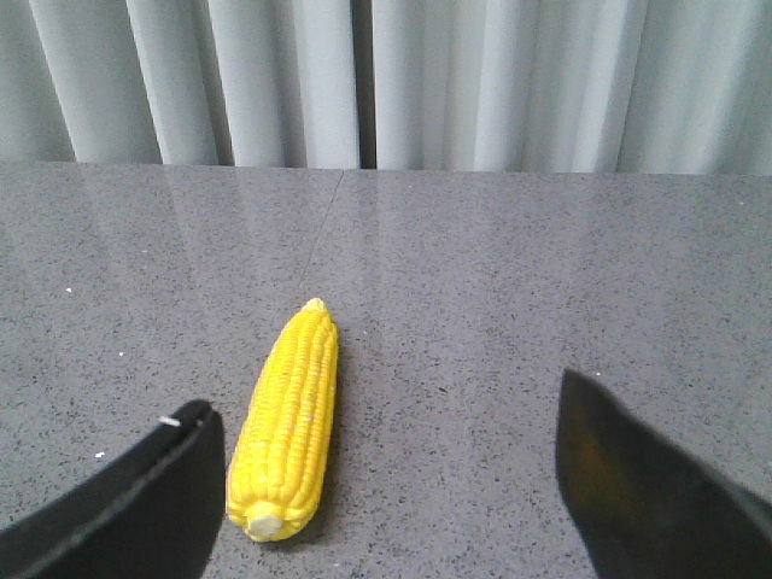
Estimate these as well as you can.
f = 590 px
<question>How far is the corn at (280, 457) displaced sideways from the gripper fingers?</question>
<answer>0.054 meters to the left</answer>
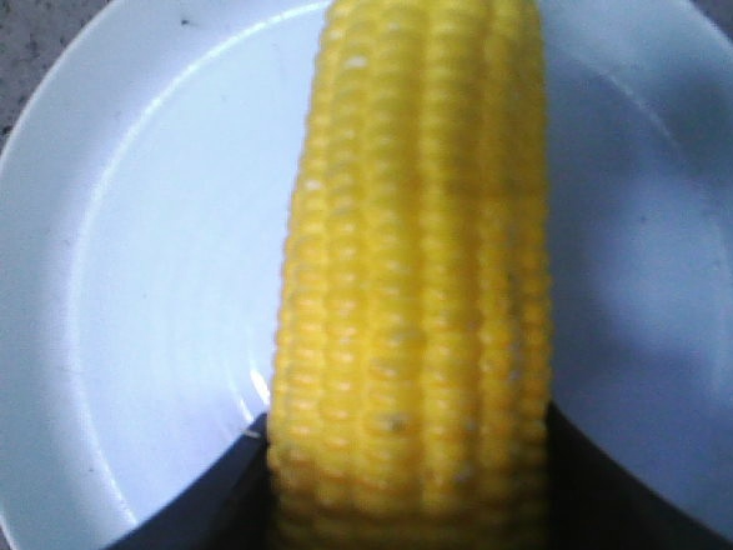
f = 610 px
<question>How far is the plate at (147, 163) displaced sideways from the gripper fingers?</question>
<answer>0.065 meters to the left</answer>
